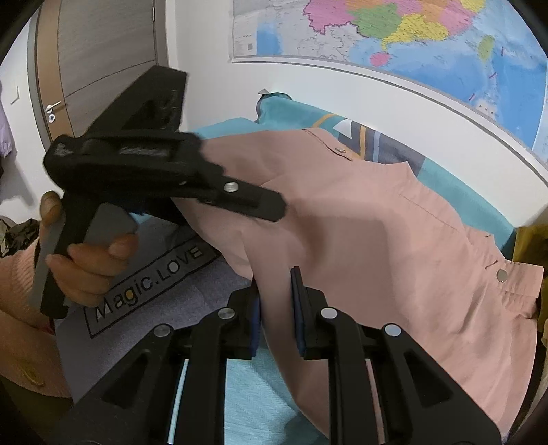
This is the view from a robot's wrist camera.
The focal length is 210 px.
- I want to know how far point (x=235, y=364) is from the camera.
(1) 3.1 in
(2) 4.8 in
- 2
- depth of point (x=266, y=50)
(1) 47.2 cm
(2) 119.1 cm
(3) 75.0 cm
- 1
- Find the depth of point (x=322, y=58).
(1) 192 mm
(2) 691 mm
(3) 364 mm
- 3
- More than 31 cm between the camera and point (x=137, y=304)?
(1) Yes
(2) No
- 2
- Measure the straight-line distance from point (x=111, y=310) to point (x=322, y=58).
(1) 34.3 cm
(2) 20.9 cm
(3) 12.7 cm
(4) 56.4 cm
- 4
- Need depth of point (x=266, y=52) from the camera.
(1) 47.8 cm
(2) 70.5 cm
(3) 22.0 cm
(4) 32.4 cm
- 1
